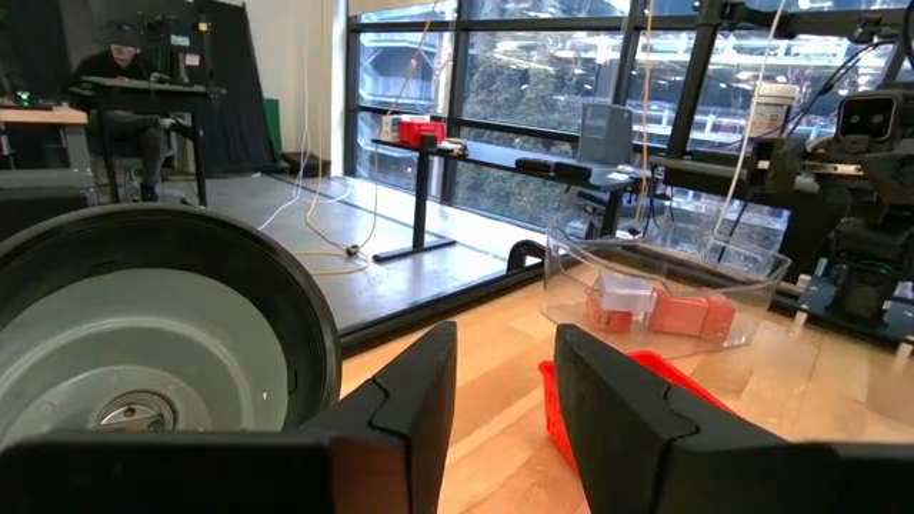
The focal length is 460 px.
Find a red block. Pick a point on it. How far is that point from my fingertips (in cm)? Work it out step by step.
Where the fingertips would meet: pixel (504, 342), depth ≈ 11.0 cm
Red block: pixel (677, 316), depth ≈ 53.6 cm
Forward = object depth − fingertip depth = 53.6 − 11.0 = 42.6 cm
Right of the fingertips ≈ 24.1 cm
Down from the fingertips ≈ 4.4 cm
Total distance = √(forward² + right² + down²) = √(42.6² + 24.1² + 4.4²) = 49.1 cm
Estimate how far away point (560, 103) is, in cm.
376.2
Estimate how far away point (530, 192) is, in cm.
411.2
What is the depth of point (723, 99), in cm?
299.1
